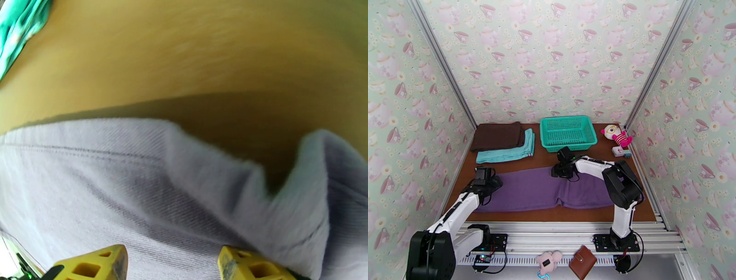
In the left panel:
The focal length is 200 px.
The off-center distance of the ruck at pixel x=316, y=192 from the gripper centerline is 0.055 meters to the right.
